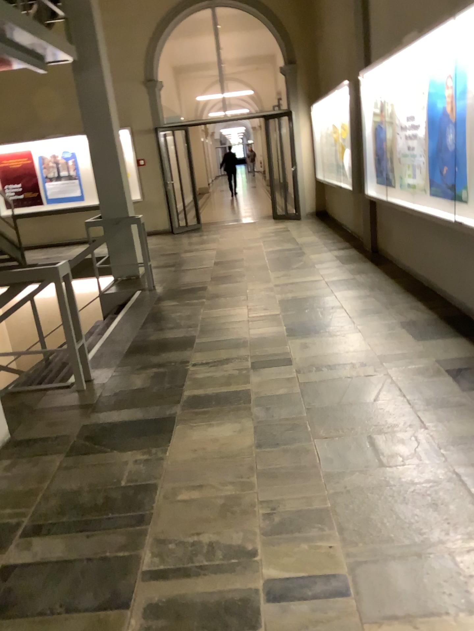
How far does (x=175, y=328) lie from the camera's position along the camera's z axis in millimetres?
4754

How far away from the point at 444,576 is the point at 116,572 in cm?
118

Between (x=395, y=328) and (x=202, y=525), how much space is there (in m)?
2.53

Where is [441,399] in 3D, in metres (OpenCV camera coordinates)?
(1.14, 0.48, 2.93)

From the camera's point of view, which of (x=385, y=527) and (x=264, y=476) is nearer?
(x=385, y=527)

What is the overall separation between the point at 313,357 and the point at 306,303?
131 centimetres

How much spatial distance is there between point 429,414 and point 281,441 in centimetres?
81

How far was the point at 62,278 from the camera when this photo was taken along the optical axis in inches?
138

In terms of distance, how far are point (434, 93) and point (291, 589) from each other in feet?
12.7

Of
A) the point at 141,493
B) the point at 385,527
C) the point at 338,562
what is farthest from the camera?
the point at 141,493

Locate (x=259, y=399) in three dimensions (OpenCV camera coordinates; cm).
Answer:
(13, 53, 322)

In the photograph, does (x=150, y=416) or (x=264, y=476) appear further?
(x=150, y=416)

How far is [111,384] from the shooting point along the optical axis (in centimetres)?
372

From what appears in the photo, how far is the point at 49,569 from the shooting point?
2.04m

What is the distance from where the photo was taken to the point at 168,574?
6.33 ft

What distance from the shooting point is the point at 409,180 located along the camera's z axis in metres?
4.90

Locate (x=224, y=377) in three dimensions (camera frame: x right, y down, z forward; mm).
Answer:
(-92, 438, 3605)

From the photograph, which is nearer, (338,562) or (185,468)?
(338,562)

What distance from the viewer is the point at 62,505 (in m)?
2.42

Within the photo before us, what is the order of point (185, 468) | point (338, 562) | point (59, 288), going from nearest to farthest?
point (338, 562), point (185, 468), point (59, 288)

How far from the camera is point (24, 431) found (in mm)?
3170

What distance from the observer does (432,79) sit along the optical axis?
4.18 meters

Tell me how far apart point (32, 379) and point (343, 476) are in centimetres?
263
